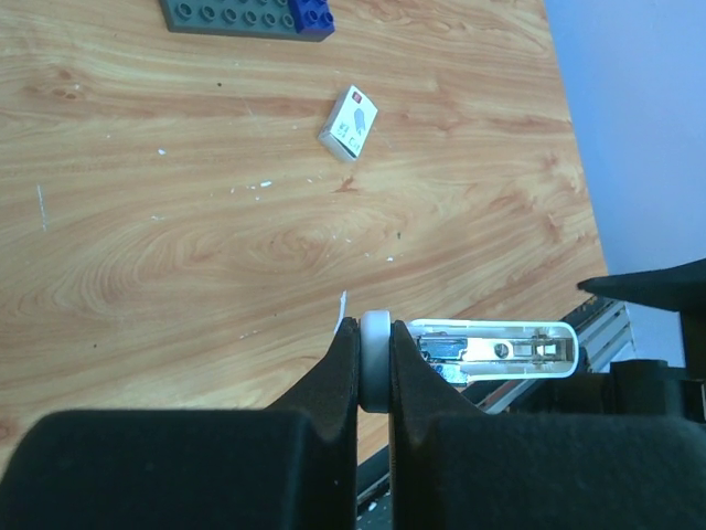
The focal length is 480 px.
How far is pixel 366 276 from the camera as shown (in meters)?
0.379

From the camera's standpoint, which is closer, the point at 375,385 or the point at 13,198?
the point at 375,385

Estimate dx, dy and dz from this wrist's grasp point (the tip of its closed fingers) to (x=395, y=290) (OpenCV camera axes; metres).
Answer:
(0.029, 0.002, 0.250)

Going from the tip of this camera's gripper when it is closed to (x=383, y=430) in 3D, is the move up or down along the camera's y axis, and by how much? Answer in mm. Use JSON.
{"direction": "down", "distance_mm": 108}

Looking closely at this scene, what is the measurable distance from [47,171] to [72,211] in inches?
0.86

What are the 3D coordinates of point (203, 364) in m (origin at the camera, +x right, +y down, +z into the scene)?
(-0.087, 0.058, 0.281)

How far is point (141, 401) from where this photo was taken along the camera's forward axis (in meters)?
0.256

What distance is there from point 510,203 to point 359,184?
242 millimetres

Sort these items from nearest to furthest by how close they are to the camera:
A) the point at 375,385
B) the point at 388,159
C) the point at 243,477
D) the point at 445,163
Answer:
the point at 243,477
the point at 375,385
the point at 388,159
the point at 445,163

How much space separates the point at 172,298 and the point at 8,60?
5.53 inches

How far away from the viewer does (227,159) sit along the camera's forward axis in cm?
31.2

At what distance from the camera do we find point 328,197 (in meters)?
0.365

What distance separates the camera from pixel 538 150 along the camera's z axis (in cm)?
62.5

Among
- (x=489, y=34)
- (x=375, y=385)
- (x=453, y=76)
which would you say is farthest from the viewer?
(x=489, y=34)

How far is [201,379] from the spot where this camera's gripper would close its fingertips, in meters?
0.167

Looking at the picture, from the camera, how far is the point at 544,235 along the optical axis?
23.55 inches

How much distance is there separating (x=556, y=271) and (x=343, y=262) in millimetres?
364

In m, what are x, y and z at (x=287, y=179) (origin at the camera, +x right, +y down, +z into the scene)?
(-0.046, -0.061, 0.342)

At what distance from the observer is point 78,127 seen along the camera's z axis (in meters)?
0.256

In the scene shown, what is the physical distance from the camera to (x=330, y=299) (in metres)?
0.351

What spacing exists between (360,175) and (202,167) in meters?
0.136

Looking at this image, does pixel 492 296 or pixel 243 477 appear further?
pixel 492 296

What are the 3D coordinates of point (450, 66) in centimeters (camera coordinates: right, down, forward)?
(10.6, -21.3, 50.9)

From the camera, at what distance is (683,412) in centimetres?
43.1

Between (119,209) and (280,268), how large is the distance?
0.345 ft

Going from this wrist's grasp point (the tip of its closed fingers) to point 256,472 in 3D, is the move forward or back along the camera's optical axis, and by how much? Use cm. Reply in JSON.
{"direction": "back", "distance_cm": 11.7}
